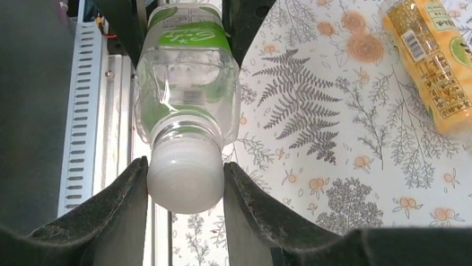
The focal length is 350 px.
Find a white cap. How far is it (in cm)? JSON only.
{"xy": [186, 181], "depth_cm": 13.6}
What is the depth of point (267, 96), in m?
0.440
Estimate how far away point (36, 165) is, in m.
0.434
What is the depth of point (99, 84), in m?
0.468
